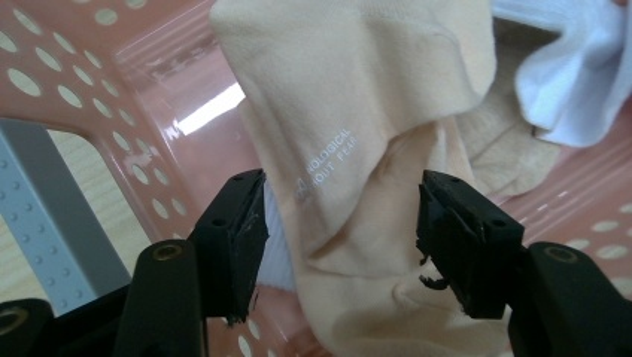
[request] Locate a beige sock and estimate the distance from the camera (mm).
[reply] <365, 149>, 116 mm
[request] Find a pink basket and give the pixel.
[reply] <90, 95>
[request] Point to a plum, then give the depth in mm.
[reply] I don't see a plum.
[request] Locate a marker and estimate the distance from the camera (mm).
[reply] I can't tell, because I don't see any marker.
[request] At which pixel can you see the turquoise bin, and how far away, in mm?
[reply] I don't see a turquoise bin.
[request] Is the camera closer to the spot at pixel <210, 262> than to the spot at pixel <294, 79>? Reply YES or NO.
[reply] YES
